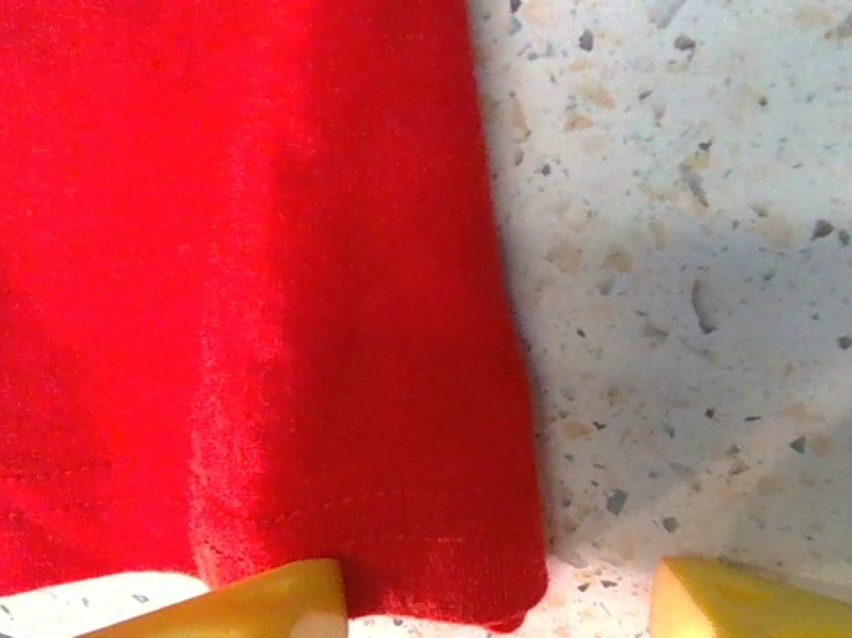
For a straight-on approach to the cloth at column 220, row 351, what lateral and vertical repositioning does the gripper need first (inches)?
Left by 1.4in, up by 1.2in.

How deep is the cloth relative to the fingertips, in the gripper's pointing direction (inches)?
0.5in.

